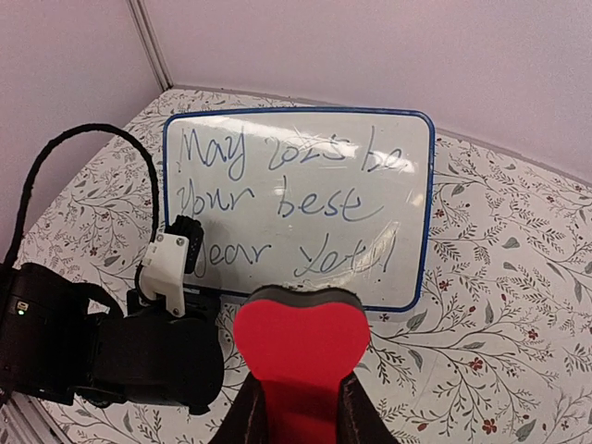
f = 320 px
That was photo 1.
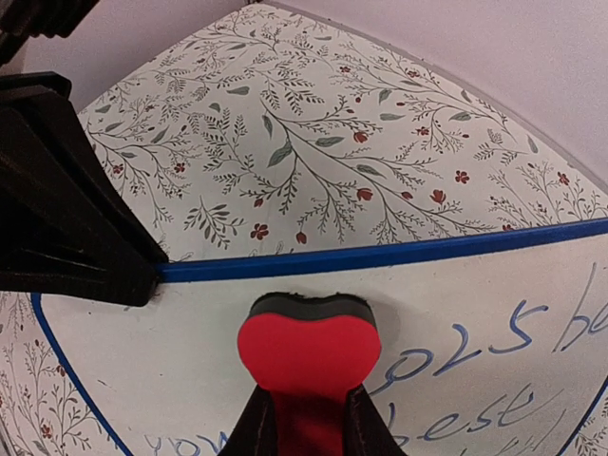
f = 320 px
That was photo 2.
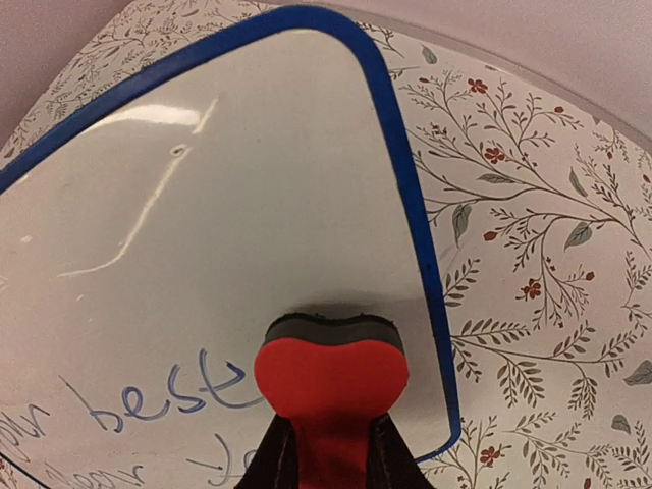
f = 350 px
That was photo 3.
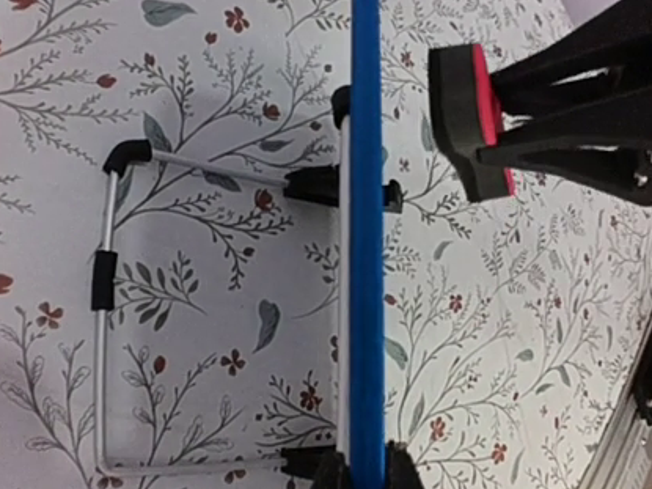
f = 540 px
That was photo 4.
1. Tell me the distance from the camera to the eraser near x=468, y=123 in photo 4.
about 0.164 m
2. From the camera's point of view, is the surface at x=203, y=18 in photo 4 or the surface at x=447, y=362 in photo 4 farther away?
the surface at x=447, y=362 in photo 4
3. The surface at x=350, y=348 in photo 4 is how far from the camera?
about 0.086 m
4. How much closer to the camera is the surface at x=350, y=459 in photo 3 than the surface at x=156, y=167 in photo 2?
0.258 m
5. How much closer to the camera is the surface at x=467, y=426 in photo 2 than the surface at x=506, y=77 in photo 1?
0.283 m
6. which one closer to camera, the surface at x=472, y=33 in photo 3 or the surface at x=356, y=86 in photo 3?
the surface at x=356, y=86 in photo 3
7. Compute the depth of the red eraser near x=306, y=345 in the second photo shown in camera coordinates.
about 0.080 m
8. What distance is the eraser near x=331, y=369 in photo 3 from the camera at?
about 0.079 m
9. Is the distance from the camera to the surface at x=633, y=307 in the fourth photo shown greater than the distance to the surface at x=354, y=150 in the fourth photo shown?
yes
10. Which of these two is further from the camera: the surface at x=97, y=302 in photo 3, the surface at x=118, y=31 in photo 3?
the surface at x=118, y=31 in photo 3
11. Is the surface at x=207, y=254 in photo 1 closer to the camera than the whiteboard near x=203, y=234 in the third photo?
no
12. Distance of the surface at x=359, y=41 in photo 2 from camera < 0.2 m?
no
